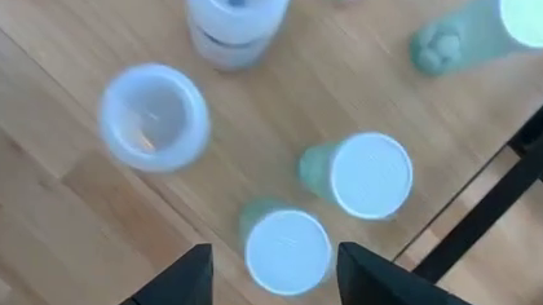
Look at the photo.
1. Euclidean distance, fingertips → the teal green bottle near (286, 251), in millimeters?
21 millimeters.
